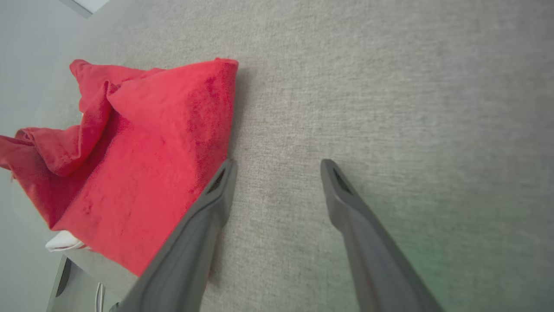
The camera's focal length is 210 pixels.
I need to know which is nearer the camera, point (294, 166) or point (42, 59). point (294, 166)
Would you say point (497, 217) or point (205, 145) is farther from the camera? point (205, 145)
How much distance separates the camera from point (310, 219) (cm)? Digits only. 11.3
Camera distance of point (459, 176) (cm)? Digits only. 9.0
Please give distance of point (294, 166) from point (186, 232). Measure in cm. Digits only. 7.0
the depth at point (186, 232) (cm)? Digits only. 6.8
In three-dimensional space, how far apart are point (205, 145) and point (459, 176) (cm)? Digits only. 13.3
